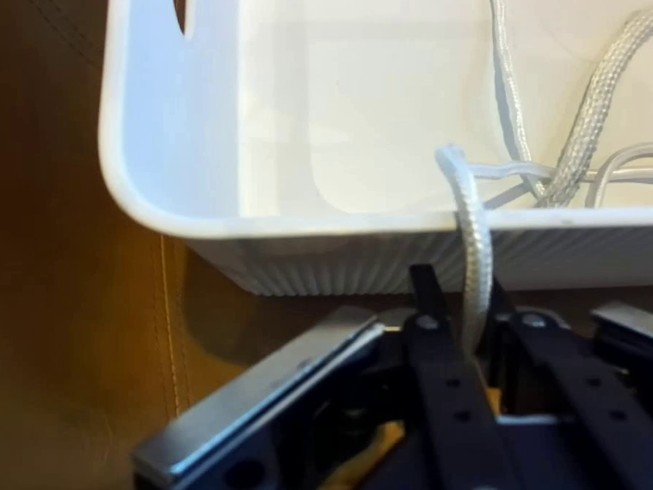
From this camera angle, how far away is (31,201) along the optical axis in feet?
0.623

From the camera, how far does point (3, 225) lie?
175 mm

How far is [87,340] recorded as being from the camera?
19.7 cm

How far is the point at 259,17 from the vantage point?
13.15 inches

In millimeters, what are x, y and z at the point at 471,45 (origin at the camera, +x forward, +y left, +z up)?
(329, -91, 125)

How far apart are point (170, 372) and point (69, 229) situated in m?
0.073

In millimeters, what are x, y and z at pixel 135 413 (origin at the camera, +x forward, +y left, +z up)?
(210, 73, -64)

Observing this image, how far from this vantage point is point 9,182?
18.3 centimetres

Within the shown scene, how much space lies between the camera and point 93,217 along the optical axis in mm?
218

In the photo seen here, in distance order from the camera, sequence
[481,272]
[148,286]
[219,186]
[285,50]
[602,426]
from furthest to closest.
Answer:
[285,50], [219,186], [148,286], [481,272], [602,426]

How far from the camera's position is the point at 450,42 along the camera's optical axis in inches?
12.96

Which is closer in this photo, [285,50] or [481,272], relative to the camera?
[481,272]

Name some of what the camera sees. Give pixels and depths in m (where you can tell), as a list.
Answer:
- white cord [476, 272]
- white box [332, 224]: 0.149 m

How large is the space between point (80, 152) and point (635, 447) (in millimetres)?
213

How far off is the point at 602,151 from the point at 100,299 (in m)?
0.277

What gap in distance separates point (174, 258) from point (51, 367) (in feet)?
0.305

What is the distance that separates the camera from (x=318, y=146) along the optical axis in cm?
30.8

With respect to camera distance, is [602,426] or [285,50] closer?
[602,426]
